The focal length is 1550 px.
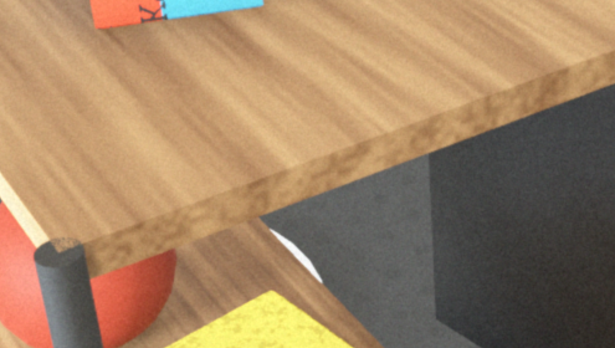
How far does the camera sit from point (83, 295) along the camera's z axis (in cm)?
31.8

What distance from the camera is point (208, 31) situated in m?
0.390

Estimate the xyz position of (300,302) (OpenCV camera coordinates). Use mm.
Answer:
(-3, 53, 636)

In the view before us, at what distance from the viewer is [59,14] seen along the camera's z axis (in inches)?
15.94

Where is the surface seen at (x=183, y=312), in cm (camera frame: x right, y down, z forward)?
(-5.1, 5.7, 63.7)

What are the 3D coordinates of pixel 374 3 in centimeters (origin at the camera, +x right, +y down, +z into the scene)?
(1.7, -4.4, 39.6)

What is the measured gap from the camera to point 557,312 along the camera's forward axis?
75.5 centimetres

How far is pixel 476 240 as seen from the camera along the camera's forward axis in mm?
783

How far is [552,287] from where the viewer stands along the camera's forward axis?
750mm

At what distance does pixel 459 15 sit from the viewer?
387 mm

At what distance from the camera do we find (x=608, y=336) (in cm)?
73.2

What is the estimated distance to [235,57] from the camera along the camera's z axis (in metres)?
0.378
